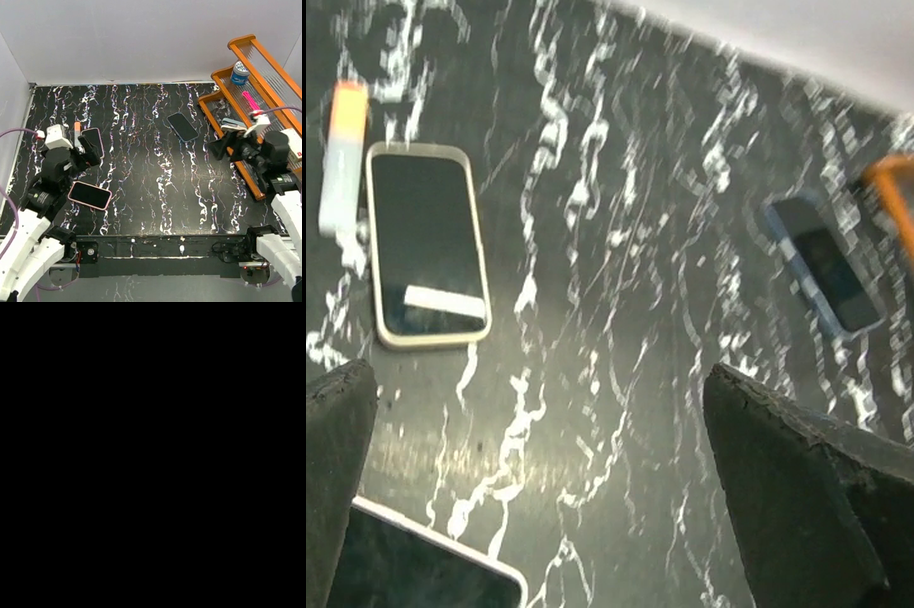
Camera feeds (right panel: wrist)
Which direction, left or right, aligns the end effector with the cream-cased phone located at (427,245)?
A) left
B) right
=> A
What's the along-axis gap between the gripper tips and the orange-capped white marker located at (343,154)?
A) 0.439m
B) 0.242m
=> B
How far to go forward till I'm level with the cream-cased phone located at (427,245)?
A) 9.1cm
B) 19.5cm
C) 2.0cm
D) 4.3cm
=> B
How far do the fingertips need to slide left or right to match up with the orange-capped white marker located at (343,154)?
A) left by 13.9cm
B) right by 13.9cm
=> A
